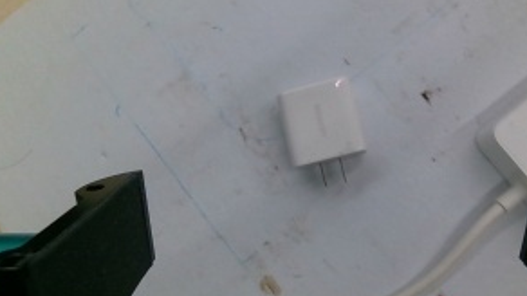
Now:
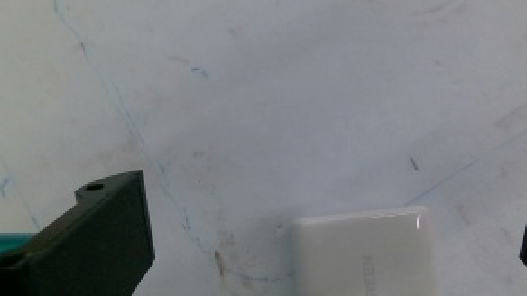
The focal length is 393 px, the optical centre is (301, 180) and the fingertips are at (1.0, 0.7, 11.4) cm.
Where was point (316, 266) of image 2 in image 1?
[291, 114]
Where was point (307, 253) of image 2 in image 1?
[286, 110]
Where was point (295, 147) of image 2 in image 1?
[276, 62]
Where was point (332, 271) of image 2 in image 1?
[299, 115]
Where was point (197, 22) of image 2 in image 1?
[212, 0]
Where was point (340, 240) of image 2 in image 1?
[302, 99]
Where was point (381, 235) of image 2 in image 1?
[322, 93]
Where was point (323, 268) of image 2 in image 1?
[295, 114]
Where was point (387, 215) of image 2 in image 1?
[324, 82]
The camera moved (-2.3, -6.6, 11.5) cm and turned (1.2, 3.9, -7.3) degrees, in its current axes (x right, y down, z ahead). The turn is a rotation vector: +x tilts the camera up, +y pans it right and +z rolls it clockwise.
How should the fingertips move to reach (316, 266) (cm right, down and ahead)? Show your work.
Same point in image 1: (291, 114)
Lens distortion: small
Corrected for the turn = (291, 114) rotated by (-1.2, -3.9, 7.3) degrees = (272, 120)
Parallax in y = 120 − 266 = -146 px
Pixels from centre = 120 − 180 = -60 px
Depth = (focal length × move down − pixels from centre × move ahead) / parallax = (393 × (-6.6) − (-60) × 11.5) / (-146) = (-2593.8 − (-690)) / (-146) = -1903.8 / (-146) = 13.0 cm
Right of the camera = (x − centre x) × depth / focal length = (316 − 301) × 13.0 / 393 = 0.5 cm
Down from the camera = (y − centre y) × depth / focal length = (266 − 180) × 13.0 / 393 = 2.8 cm
From the fingertips = (right, down, depth) − fingertips = (0.5, 2.8, 13.0) − (1.0, 0.7, 11.4) = (-0.5, 2.1, 1.6) cm
Is that point where the fingertips would close? no
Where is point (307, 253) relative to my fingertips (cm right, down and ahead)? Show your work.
Same point in image 1: (286, 110)
Lens distortion: small
Corrected for the turn = (286, 110) rotated by (-1.2, -3.9, 7.3) degrees = (268, 115)
Parallax in y = 115 − 253 = -138 px
Pixels from centre = 115 − 180 = -65 px
Depth = (focal length × move down − pixels from centre × move ahead) / parallax = (393 × (-6.6) − (-65) × 11.5) / (-138) = (-2593.8 − (-747.5)) / (-138) = -1846.3 / (-138) = 13.4 cm
Right of the camera = (x − centre x) × depth / focal length = (307 − 301) × 13.4 / 393 = 0.2 cm
Down from the camera = (y − centre y) × depth / focal length = (253 − 180) × 13.4 / 393 = 2.5 cm
From the fingertips = (right, down, depth) − fingertips = (0.2, 2.5, 13.4) − (1.0, 0.7, 11.4) = (-0.8, 1.8, 2.0) cm
Is that point where the fingertips would close? no
